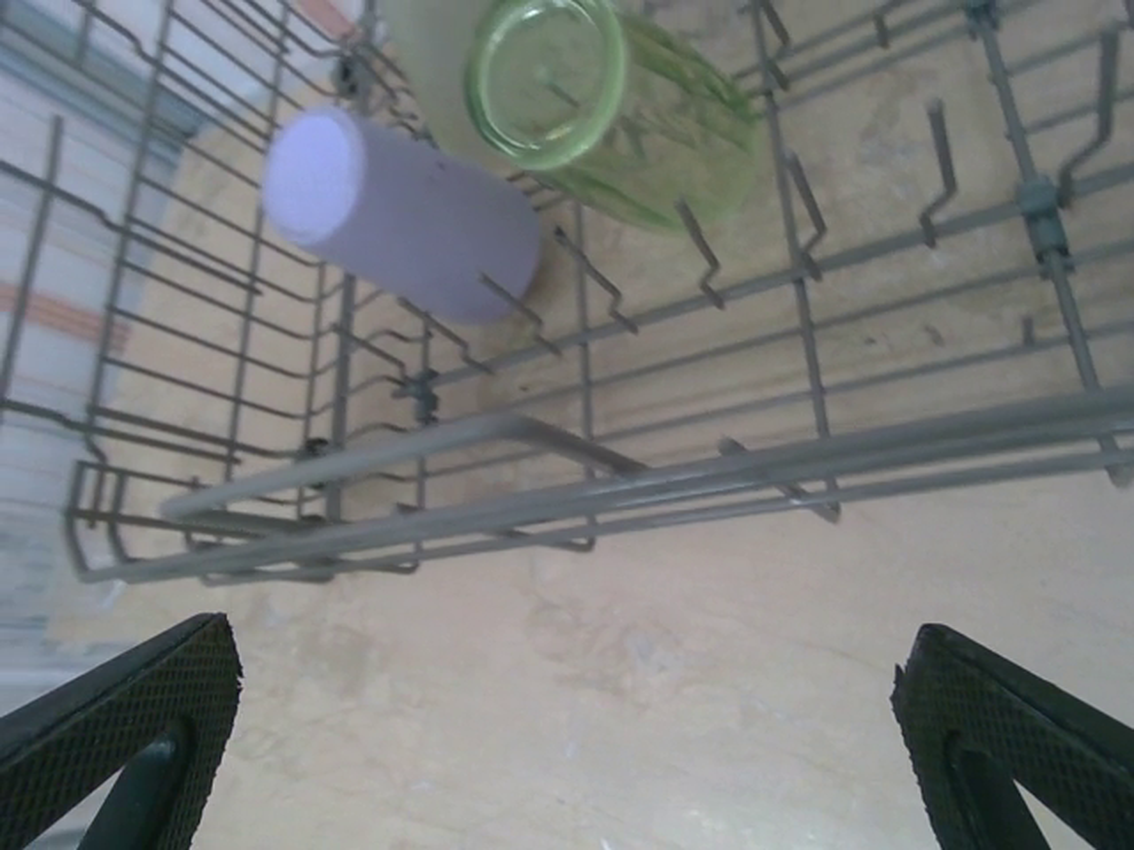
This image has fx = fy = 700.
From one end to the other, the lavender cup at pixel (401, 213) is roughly 14.2 centimeters.
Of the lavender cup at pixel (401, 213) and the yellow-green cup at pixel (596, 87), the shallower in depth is the yellow-green cup.
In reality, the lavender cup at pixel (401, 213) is 7.0 centimeters wide.
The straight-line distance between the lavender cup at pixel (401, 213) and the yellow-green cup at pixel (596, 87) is 11.5 centimeters.
